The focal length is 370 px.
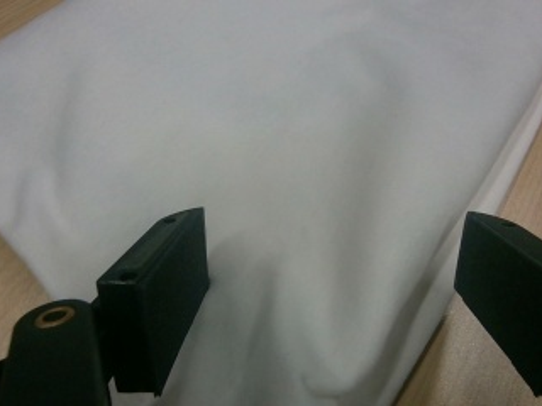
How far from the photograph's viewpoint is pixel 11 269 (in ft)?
0.379

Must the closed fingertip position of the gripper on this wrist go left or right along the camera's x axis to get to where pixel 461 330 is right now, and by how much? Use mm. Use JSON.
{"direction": "right", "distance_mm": 38}

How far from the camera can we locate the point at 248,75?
0.492 feet

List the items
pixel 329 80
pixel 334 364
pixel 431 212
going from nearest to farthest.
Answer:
pixel 334 364 → pixel 431 212 → pixel 329 80

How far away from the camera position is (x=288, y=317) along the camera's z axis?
0.106 m

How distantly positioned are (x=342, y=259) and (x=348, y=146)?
0.044 metres

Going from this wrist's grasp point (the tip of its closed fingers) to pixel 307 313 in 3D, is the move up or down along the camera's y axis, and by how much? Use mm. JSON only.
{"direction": "down", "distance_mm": 24}

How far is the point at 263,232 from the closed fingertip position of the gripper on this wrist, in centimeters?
2.1

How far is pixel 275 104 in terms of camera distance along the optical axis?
14.4 cm

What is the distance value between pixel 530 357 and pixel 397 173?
0.241ft

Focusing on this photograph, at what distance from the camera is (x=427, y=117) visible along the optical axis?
139mm

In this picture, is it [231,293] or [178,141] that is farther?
[178,141]

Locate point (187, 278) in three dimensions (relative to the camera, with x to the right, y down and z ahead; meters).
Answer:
(-0.018, 0.017, 0.082)

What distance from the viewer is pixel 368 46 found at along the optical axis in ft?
0.519

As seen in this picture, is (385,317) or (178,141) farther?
(178,141)

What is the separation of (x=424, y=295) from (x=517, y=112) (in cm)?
9.0

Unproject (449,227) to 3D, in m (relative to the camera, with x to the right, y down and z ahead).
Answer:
(0.060, 0.008, 0.118)

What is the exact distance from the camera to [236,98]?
14.4 centimetres

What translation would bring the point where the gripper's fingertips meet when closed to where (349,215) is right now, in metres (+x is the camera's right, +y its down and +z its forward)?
(0.009, -0.003, 0.007)

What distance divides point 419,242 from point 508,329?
4.5cm

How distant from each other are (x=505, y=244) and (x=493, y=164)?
0.225ft

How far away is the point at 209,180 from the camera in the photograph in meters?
0.126

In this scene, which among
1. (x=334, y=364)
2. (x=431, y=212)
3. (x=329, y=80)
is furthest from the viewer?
(x=329, y=80)

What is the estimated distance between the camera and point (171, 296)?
75 millimetres

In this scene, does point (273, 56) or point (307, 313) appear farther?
point (273, 56)

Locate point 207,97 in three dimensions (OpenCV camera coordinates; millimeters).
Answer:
(-24, -41, 143)

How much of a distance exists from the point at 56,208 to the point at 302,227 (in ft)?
0.257
